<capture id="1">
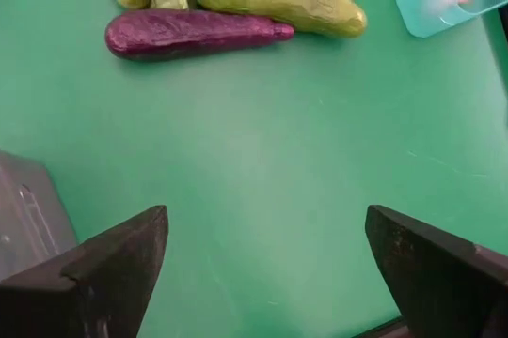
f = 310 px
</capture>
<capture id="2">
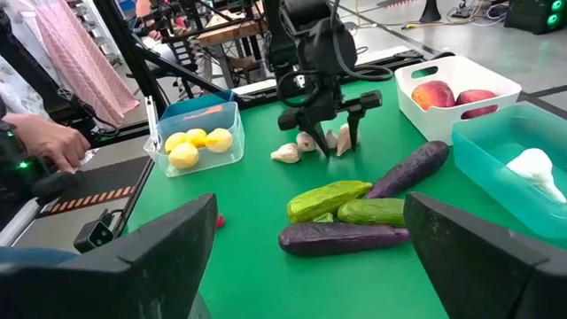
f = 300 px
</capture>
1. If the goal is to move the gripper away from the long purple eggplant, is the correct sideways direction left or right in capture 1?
right
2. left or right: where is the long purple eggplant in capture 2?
right
